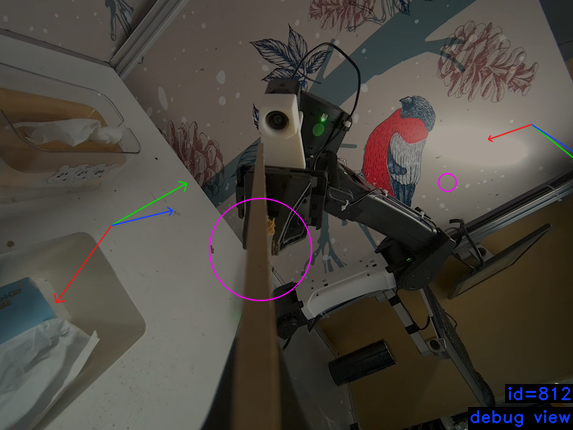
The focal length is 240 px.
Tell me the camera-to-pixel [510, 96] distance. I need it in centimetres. 69 centimeters
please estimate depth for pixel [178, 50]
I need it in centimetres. 69 centimeters
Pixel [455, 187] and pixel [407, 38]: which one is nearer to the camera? pixel [407, 38]
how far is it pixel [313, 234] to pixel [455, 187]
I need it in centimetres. 44 centimeters
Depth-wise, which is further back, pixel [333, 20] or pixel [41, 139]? pixel [333, 20]
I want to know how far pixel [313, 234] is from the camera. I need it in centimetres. 85 centimeters
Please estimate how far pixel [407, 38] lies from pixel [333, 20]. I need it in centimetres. 20 centimeters
